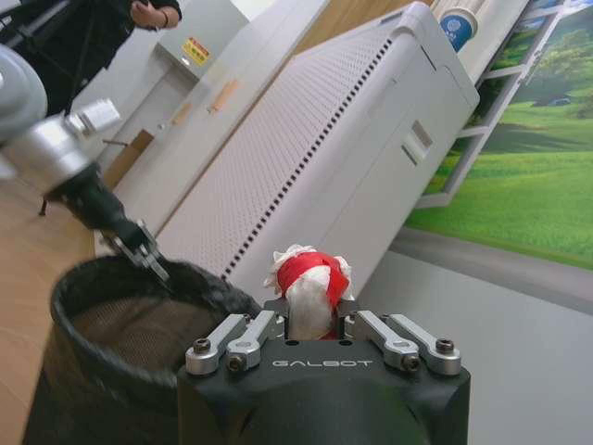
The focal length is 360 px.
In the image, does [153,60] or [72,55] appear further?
[153,60]

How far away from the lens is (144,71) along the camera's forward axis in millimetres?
2929

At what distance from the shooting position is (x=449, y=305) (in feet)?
2.764

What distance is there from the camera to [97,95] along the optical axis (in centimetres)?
280.2

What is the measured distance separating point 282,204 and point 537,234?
578 millimetres

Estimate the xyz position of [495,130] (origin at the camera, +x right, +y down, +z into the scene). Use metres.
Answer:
(0.594, -0.282, 1.050)

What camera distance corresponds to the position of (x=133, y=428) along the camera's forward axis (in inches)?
11.48

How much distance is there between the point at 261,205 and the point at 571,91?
888 millimetres

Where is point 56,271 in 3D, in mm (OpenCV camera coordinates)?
(-855, 162, 1311)

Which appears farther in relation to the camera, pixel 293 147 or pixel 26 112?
pixel 293 147

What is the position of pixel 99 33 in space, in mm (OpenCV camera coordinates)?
(-954, -958, 1781)

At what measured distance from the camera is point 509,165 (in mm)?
948

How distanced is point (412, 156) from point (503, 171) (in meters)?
0.338

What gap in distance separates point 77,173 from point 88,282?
0.122 m

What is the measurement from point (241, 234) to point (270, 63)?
0.853 m

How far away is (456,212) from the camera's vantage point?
0.980 m

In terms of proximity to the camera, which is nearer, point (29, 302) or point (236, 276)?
point (236, 276)

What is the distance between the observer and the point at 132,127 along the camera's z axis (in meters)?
2.955

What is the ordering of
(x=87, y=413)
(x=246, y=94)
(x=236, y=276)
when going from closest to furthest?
(x=87, y=413) → (x=236, y=276) → (x=246, y=94)

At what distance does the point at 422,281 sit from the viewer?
3.066ft

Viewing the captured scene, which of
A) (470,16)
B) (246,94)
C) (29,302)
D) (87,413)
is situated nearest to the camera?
(87,413)

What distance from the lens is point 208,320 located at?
471mm

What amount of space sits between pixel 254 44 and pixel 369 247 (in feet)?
4.636
